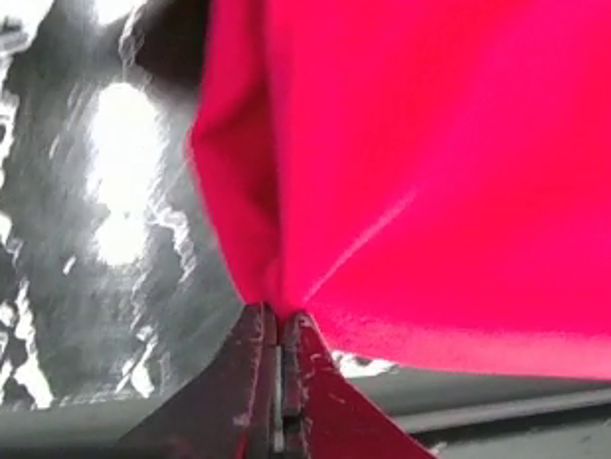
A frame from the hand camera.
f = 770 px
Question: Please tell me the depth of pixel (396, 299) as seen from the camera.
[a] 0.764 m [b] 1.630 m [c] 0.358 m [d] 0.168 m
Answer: d

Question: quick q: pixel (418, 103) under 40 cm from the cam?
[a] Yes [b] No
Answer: a

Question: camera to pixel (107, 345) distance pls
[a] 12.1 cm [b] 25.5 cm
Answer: b

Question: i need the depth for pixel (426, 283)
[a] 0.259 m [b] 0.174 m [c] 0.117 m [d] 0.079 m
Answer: b

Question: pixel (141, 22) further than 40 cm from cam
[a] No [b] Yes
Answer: a

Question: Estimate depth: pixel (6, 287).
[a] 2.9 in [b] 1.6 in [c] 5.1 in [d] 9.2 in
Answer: d

